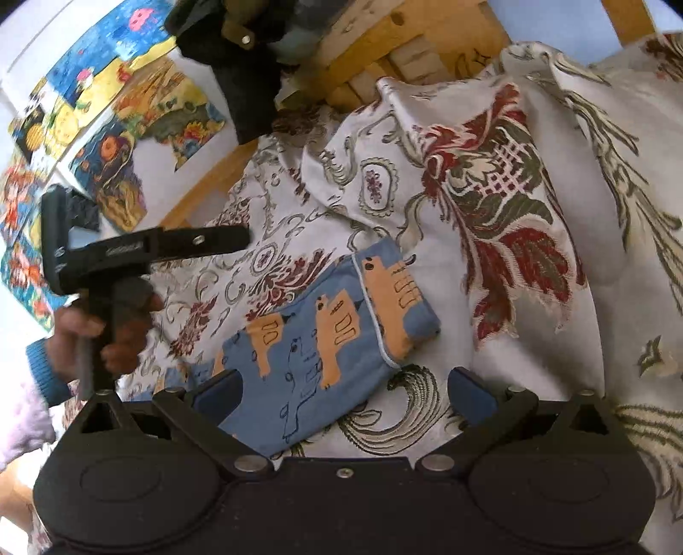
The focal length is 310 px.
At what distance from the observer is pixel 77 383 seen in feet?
0.672

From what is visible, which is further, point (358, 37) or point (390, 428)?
point (358, 37)

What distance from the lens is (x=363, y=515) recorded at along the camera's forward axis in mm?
43

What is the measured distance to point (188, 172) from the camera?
0.901 metres

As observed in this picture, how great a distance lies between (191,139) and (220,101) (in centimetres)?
15.9

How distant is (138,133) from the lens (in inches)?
31.10

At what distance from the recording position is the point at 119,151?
0.785m

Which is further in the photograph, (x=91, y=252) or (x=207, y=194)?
(x=207, y=194)

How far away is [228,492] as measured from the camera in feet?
0.152

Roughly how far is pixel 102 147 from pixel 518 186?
1.184 m

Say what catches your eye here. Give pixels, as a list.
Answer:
- blue knitted cuff (45, 367)

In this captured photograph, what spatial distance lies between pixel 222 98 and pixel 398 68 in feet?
2.237

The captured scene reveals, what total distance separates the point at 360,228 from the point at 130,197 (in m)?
0.931

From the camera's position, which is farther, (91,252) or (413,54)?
(413,54)

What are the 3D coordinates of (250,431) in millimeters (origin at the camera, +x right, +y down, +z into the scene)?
(-76, 109, 231)

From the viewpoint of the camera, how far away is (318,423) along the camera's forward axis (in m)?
0.183

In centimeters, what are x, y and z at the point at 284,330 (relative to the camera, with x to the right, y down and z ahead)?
(-5.7, 3.3, 29.6)

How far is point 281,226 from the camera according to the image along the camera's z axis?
54.7 centimetres
